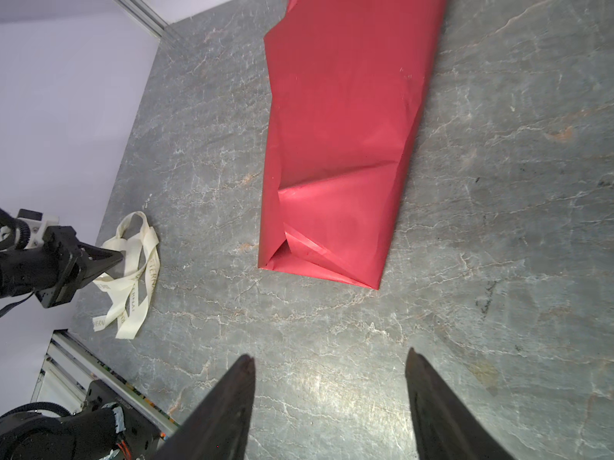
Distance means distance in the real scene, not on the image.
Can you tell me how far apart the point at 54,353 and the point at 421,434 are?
2.616 feet

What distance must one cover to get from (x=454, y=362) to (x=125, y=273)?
1.813ft

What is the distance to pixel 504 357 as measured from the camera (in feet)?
0.68

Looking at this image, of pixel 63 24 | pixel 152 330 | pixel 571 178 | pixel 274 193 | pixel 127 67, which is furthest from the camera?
pixel 127 67

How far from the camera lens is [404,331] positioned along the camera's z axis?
0.25 metres

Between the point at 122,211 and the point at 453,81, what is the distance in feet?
2.13

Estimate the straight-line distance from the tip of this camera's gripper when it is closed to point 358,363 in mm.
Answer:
200

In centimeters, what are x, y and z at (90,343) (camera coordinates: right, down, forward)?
(-41.5, 20.4, 54.8)

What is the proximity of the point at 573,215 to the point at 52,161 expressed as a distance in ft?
2.83

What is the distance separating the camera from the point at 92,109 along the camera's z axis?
2.058 ft

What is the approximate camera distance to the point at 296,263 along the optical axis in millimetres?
323

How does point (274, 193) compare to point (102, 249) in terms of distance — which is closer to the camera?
point (274, 193)

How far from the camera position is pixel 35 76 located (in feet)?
1.82

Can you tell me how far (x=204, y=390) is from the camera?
1.229 ft

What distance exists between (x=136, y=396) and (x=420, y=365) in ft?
1.69

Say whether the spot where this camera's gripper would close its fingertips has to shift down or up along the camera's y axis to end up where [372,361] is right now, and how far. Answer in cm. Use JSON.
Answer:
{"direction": "down", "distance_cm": 7.9}

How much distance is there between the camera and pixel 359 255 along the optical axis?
0.870 ft

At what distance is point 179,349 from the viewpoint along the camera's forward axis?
0.41 m

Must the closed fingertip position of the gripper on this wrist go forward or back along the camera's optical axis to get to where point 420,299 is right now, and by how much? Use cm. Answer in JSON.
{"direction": "forward", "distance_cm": 15.5}

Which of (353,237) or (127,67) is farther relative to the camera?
(127,67)

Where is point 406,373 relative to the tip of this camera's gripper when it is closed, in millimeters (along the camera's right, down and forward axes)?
(32, 6, 6)

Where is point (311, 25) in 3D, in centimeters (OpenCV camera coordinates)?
(0.7, -25.1, 33.1)

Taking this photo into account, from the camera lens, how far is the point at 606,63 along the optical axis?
20.3cm

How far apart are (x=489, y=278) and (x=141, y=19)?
0.90 meters

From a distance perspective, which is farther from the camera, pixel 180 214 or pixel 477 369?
pixel 180 214

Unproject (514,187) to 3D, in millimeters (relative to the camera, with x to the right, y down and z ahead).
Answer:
(195, -38, 225)

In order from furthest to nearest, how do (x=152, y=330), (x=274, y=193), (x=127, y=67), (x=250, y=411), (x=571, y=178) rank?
(x=127, y=67)
(x=152, y=330)
(x=274, y=193)
(x=571, y=178)
(x=250, y=411)
